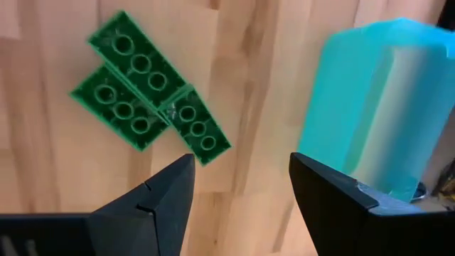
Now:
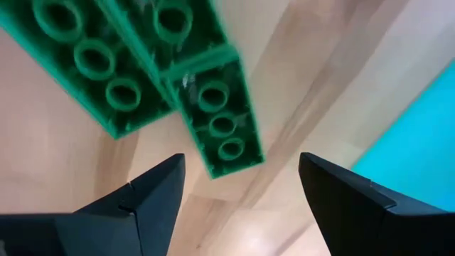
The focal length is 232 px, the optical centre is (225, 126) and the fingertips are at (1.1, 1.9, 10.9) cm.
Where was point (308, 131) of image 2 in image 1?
[257, 123]
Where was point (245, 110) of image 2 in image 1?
[208, 114]
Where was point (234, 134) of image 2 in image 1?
[207, 132]
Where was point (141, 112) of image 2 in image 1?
[151, 132]
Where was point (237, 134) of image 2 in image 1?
[208, 132]
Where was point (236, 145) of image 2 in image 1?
[210, 138]
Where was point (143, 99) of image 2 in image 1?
[151, 124]
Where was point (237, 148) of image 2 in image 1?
[212, 140]
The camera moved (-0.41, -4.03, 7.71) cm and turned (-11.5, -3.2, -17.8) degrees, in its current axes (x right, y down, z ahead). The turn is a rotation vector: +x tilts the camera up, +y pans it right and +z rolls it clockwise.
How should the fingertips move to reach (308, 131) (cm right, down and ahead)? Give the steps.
Match in image 1: (257, 123)
Lens distortion: small
Corrected for the turn = (257, 123) rotated by (11.5, 3.2, 17.8) degrees = (278, 89)
Shift in y = 89 - 131 = -42 px
Pixels from centre = 89 - 126 = -37 px
Depth = (focal length * move down - pixels from centre * move ahead) / shift = (232 * (-4.03) - (-37) * 7.71) / (-42) = (-934.96 - (-285.27)) / (-42) = -649.69 / (-42) = 15.5 cm
Right of the camera = (x - centre x) * depth / focal length = (308 - 225) * 15.5 / 232 = 5.5 cm
Down from the camera = (y - centre y) * depth / focal length = (131 - 126) * 15.5 / 232 = 0.3 cm
Offset = (right, down, depth) - fingertips = (5.5, 0.3, 15.5) - (1.1, 1.9, 10.9) = (4.4, -1.6, 4.6) cm
Between the fingers? no
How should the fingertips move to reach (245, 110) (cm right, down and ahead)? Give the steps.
Match in image 1: (208, 114)
Lens distortion: small
Corrected for the turn = (208, 114) rotated by (11.5, 3.2, 17.8) degrees = (232, 64)
Shift in y = 64 - 110 = -46 px
Pixels from centre = 64 - 126 = -62 px
Depth = (focal length * move down - pixels from centre * move ahead) / shift = (232 * (-4.03) - (-62) * 7.71) / (-46) = (-934.96 - (-478.02)) / (-46) = -456.94 / (-46) = 9.9 cm
Right of the camera = (x - centre x) * depth / focal length = (245 - 225) * 9.9 / 232 = 0.9 cm
Down from the camera = (y - centre y) * depth / focal length = (110 - 126) * 9.9 / 232 = -0.7 cm
Offset = (right, down, depth) - fingertips = (0.9, -0.7, 9.9) - (1.1, 1.9, 10.9) = (-0.2, -2.6, -1.0) cm
Between the fingers? no
